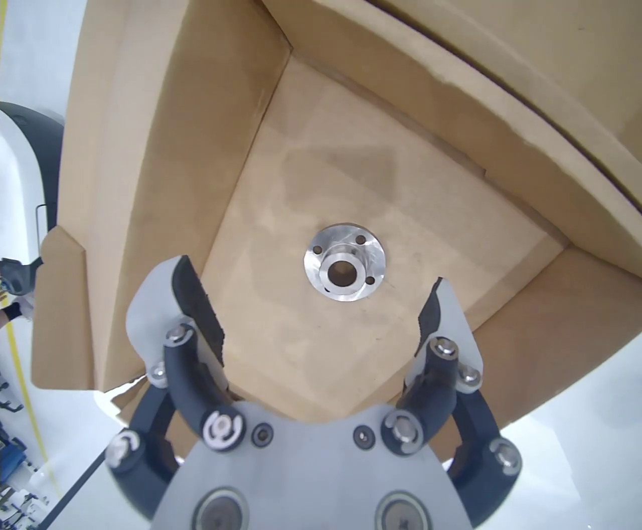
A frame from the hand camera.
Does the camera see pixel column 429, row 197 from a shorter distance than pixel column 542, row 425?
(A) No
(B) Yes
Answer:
B
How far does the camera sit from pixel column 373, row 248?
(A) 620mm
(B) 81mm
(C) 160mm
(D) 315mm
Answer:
C
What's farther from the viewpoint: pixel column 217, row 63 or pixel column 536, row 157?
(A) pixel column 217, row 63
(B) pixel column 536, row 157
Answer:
A
